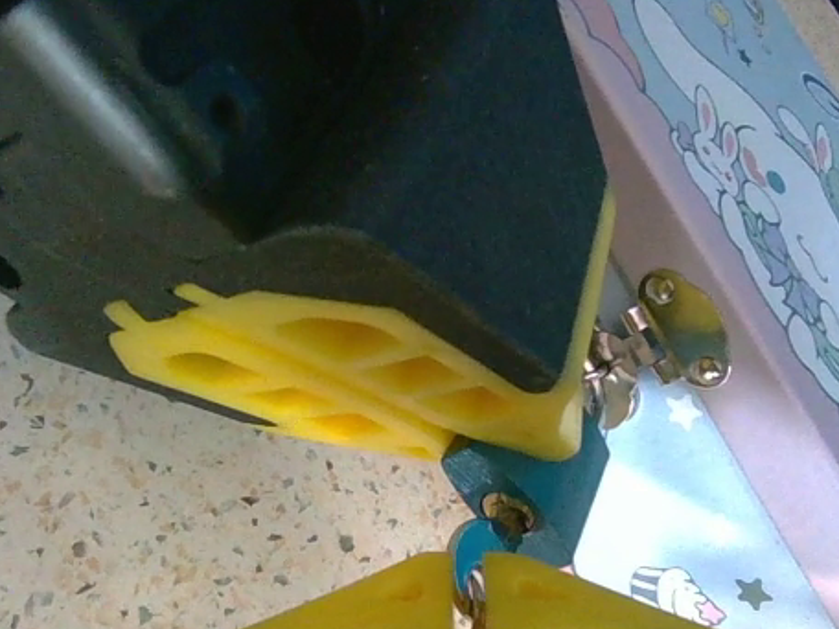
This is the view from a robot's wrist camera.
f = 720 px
What's the left-right, up-down, front-back correction to get the jaws on the tiny key at (466,572)?
Roughly 0.0 cm to the left, 0.5 cm up and 0.3 cm back.

For alignment with the padlock at (488,477), what lateral step should the arm take?
0.3 cm to the right, more or less.

State the lateral offset of the box at (788,241) with respect to the gripper tips.
6.5 cm to the right, more or less.

Is the gripper going to be short of the box at (788,241) even after moving 4.6 cm in the direction it points? Answer yes or no.
Yes.

